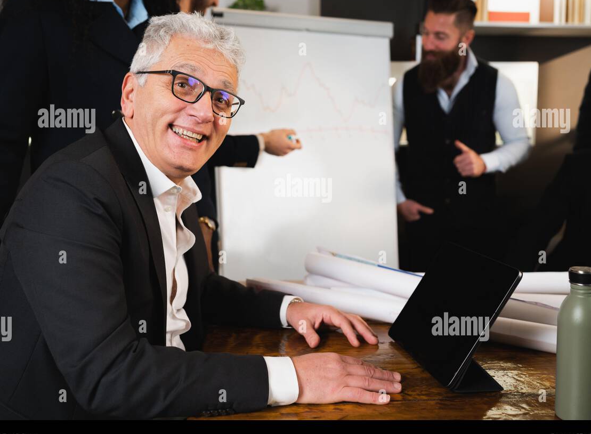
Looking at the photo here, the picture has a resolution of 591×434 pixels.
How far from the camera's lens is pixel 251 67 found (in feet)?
9.95

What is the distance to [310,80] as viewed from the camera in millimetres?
3151

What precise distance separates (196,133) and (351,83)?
2194 mm

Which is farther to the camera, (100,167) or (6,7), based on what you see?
(6,7)

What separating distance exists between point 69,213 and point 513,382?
80 centimetres

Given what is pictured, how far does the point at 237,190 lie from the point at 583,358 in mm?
2299

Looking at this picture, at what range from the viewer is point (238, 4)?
3828 mm

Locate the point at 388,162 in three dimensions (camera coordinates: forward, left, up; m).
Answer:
(3.32, -0.53, 0.31)

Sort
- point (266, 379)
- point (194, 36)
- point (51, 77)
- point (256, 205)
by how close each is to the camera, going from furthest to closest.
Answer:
point (256, 205)
point (51, 77)
point (194, 36)
point (266, 379)

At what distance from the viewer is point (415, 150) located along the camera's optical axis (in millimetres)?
3377

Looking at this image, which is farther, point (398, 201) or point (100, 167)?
point (398, 201)

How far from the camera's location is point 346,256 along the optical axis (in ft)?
5.24

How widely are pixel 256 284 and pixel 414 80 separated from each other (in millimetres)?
2153

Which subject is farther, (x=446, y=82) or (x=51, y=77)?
(x=446, y=82)

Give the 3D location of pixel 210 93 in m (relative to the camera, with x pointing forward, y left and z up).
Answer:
(1.17, 0.17, 0.25)

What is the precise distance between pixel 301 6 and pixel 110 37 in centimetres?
271

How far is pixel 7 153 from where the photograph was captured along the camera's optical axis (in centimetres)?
160

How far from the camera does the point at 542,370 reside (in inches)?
42.1

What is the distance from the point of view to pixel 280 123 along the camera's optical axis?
3094 mm

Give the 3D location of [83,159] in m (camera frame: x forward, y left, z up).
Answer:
(1.03, 0.37, 0.10)

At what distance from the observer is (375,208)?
131 inches

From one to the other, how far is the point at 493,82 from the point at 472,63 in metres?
0.16

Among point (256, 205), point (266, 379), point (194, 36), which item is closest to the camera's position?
point (266, 379)
